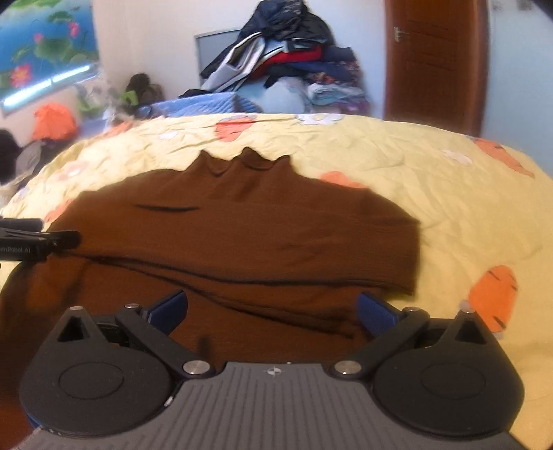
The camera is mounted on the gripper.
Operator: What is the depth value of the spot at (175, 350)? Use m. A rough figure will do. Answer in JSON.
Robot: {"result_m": 0.06}
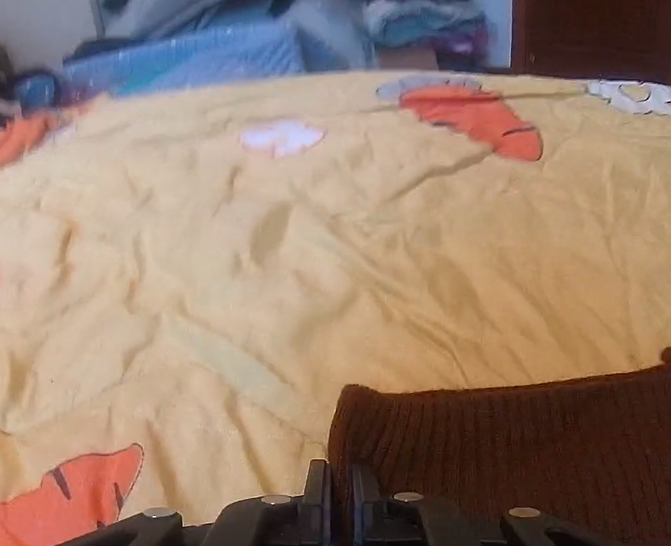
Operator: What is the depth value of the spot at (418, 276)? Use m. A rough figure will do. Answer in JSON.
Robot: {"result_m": 0.23}
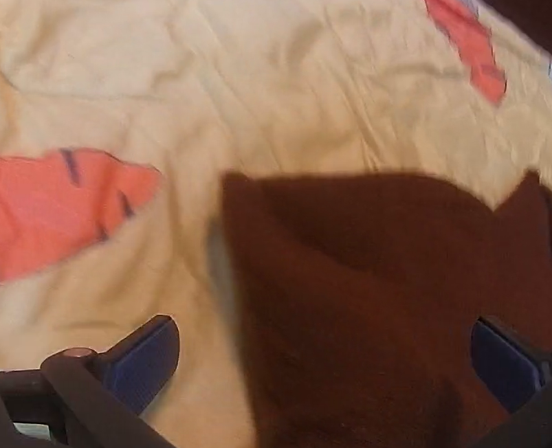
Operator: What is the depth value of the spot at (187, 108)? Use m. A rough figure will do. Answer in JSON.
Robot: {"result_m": 0.21}
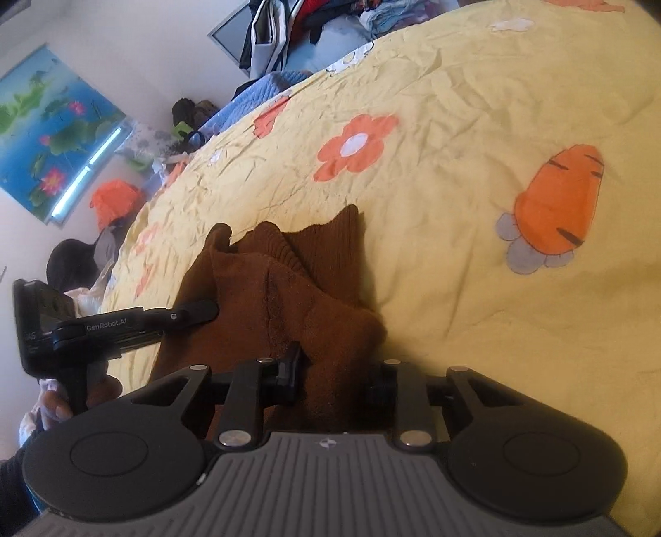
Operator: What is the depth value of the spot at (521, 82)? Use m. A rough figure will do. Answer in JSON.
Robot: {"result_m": 0.18}
